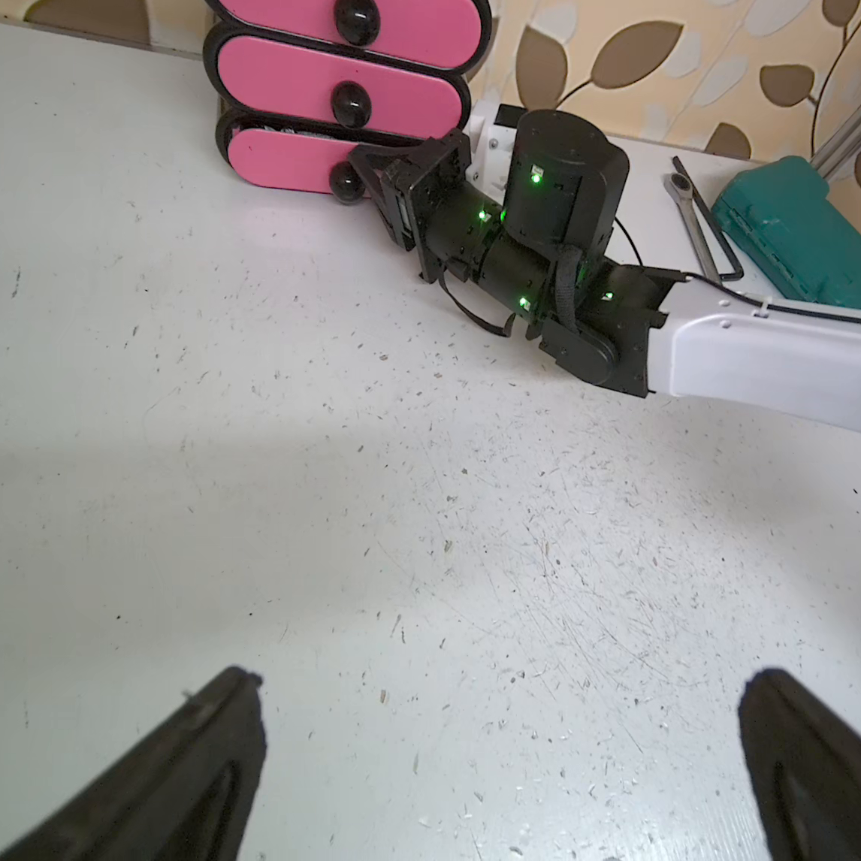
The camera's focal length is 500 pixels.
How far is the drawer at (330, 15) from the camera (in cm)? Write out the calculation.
Physical span: about 18.1 cm
Edges: (219, 15), (488, 15)
Span in the image = 488 - 219 = 269 px
Depth = focal length * physical span / span in the image = 500 * 18.1 / 269 = 33.6 cm
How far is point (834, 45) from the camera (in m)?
0.673
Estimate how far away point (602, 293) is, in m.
0.340
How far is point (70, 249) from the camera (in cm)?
36.0
